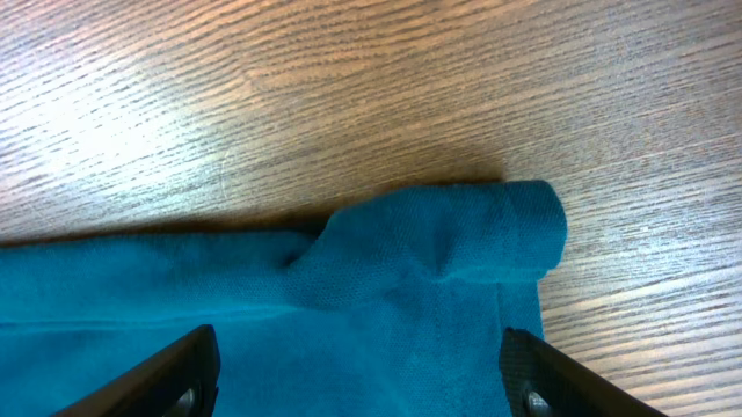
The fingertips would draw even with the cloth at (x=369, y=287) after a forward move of 3.5 centimetres.
